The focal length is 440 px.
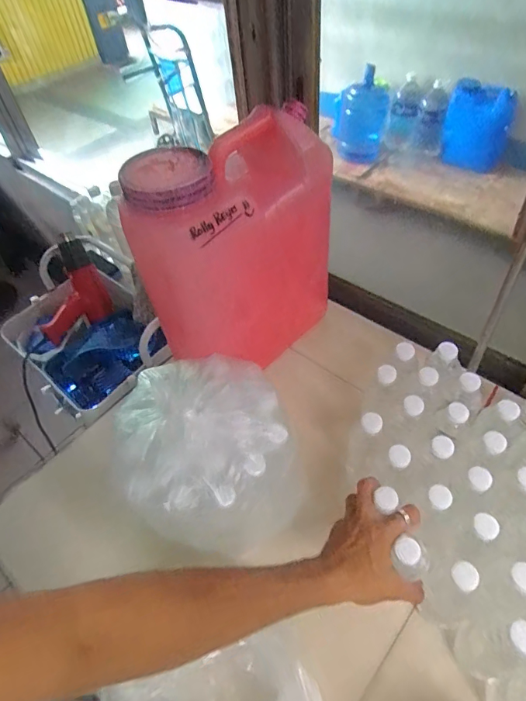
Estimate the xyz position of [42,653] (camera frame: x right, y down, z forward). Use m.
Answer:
(-0.149, 0.204, 0.297)

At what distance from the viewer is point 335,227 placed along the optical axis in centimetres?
199.0

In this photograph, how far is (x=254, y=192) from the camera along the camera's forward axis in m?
0.609

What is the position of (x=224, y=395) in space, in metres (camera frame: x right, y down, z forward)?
(-0.050, 0.058, 0.574)

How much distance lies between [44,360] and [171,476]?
676mm

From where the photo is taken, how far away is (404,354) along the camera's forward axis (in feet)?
2.152

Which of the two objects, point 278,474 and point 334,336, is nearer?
point 278,474

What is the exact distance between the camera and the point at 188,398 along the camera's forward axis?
1.896 ft

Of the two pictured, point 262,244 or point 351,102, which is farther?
point 351,102

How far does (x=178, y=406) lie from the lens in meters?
0.569

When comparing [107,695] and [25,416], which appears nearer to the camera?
[107,695]

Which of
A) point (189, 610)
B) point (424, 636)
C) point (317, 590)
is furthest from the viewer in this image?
point (424, 636)

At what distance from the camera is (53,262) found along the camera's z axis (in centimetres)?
113.7

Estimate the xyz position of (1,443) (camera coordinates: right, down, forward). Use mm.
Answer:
(-1051, 373, 1774)

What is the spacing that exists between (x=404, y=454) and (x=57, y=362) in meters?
0.840

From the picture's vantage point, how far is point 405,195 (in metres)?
2.480

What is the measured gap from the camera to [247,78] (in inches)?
29.53

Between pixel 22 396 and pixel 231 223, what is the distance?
5.296ft

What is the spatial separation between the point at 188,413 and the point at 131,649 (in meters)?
0.269

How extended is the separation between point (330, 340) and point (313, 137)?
385 millimetres

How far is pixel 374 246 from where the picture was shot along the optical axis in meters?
2.004

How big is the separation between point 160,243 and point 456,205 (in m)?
2.295

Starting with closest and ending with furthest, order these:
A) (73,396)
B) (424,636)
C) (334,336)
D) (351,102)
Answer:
(424,636), (334,336), (73,396), (351,102)
